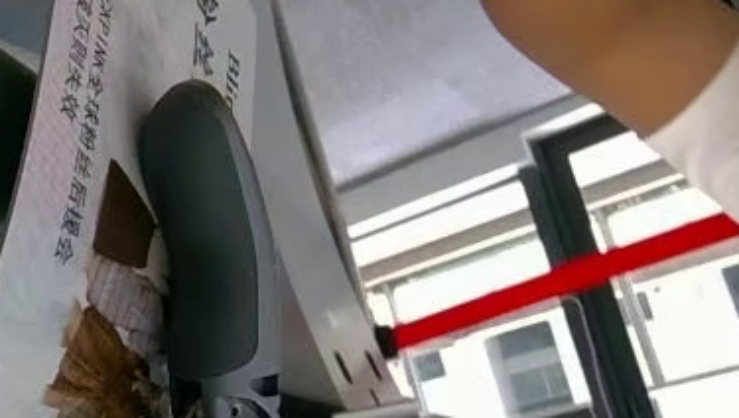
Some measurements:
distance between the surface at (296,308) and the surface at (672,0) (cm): 66.7
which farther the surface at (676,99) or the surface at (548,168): surface at (548,168)
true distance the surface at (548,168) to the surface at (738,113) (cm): 286.6
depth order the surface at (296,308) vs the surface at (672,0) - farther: surface at (296,308)
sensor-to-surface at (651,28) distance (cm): 56.1
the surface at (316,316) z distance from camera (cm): 116.3
